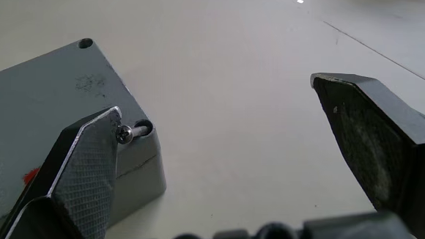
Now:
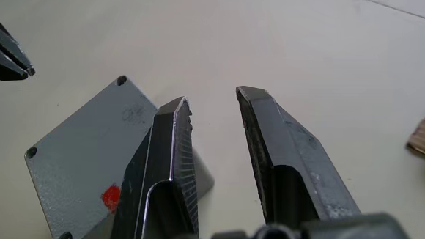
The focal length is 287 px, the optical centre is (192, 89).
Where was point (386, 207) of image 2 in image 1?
hidden
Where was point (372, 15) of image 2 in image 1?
[349, 48]
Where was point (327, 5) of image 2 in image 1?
[308, 30]
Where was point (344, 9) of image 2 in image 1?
[324, 37]
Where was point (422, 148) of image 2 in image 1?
hidden
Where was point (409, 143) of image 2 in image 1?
hidden
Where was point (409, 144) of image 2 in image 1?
hidden
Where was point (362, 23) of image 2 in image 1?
[339, 53]
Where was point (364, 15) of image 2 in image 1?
[342, 47]
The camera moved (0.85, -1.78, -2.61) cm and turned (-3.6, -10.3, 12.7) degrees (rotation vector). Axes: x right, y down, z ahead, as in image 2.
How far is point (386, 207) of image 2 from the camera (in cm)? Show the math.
Match in image 1: hidden, so can't triangulate
Estimated depth ≈ 14.2 cm
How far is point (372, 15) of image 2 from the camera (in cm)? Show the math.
Match in image 1: (349, 48)
Lens distortion: small
With the camera's turn undone = (349, 48) rotated by (3.6, 10.3, -12.7) degrees = (409, -22)
Shift in x = 409 - 372 = 37 px
Pixels from centre = 409 - 192 = 217 px
Depth = (focal length × move right - pixels from centre × move ahead) / shift = (287 × 0.85 - 217 × (-2.61)) / 37 = (243.95 - (-566.37)) / 37 = 810.32 / 37 = 21.9 cm
